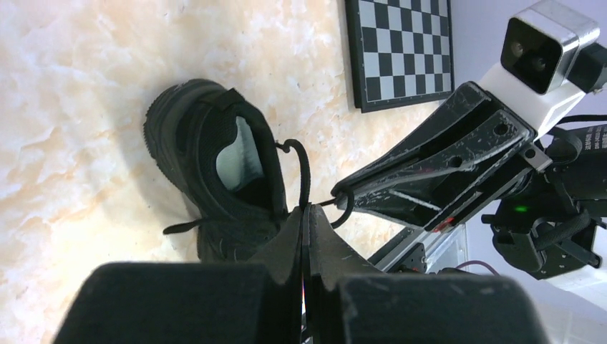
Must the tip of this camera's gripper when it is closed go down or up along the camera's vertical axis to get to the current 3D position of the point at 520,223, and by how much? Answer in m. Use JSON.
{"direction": "down", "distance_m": 0.028}

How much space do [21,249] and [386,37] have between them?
1.649ft

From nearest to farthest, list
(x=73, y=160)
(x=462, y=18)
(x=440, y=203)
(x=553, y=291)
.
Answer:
1. (x=440, y=203)
2. (x=73, y=160)
3. (x=462, y=18)
4. (x=553, y=291)

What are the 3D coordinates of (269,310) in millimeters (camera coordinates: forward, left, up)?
(38, 5, -17)

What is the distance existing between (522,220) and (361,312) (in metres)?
0.31

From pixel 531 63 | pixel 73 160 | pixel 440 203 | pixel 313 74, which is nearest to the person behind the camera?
pixel 531 63

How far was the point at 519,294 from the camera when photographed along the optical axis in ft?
0.11

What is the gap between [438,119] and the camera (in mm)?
217

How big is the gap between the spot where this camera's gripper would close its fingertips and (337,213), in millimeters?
324

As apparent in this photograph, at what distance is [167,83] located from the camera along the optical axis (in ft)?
0.97

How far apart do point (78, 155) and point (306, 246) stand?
9.81 inches

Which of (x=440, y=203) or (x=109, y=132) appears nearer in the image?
(x=440, y=203)

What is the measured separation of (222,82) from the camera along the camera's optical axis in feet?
1.09

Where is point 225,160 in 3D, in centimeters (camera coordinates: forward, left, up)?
(26.9, 7.2, 1.0)

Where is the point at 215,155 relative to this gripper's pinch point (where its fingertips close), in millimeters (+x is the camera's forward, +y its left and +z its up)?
(84, 70, 32)

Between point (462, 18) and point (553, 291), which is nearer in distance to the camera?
point (462, 18)

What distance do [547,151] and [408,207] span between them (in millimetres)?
122

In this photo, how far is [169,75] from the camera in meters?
0.29

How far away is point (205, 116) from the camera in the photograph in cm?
22.3

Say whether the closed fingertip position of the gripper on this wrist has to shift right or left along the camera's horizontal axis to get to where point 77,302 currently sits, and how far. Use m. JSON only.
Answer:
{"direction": "left", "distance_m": 0.024}

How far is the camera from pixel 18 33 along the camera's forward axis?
22.4 centimetres

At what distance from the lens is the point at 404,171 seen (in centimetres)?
20.6

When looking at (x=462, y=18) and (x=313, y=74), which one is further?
(x=462, y=18)

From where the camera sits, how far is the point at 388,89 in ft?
1.63

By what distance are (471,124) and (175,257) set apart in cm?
29.2

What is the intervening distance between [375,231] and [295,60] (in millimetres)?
314

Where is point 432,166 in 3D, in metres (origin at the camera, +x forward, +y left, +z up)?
(0.203, -0.082, 0.004)
